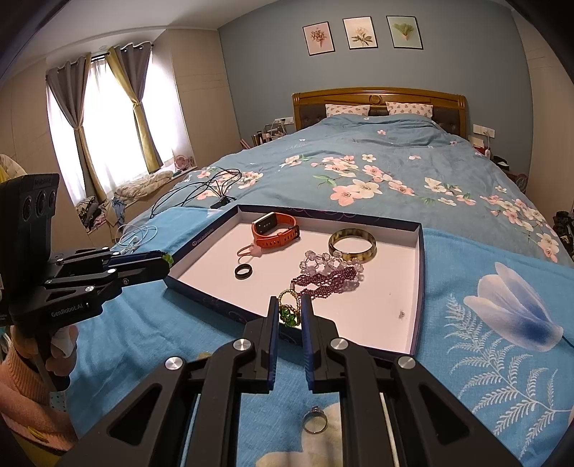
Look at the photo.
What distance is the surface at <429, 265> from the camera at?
Somewhere near 8.7 in.
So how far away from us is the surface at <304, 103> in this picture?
About 78.0 in.
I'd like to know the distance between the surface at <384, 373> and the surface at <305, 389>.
Roughly 4.0 in.
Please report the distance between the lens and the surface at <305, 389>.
Roughly 5.7 in.
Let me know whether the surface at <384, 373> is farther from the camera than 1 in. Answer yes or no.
Yes
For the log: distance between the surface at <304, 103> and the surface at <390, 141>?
Just about 50.9 in.
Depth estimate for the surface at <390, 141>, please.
About 45.6 in.
